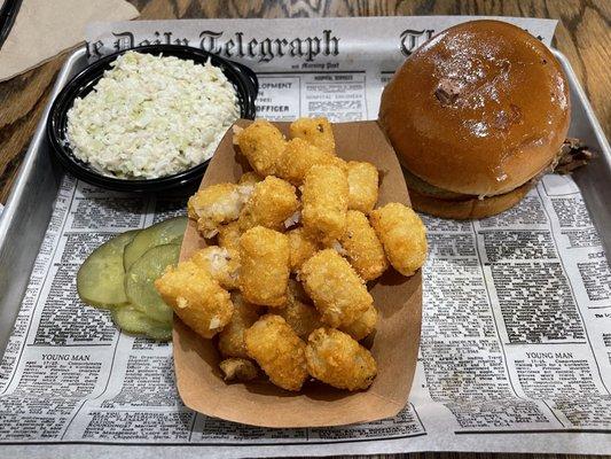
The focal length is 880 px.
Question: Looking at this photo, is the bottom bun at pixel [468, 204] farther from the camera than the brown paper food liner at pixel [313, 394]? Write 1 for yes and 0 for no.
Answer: 1

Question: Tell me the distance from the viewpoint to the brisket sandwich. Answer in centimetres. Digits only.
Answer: 45.1

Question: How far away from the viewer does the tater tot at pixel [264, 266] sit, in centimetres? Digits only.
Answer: 38.5

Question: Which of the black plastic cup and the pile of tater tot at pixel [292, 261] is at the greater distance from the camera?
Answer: black plastic cup

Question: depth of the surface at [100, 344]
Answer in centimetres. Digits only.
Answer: 45.0

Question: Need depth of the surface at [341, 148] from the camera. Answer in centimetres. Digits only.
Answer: 46.8

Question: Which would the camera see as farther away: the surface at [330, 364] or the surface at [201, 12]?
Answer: surface at [201, 12]

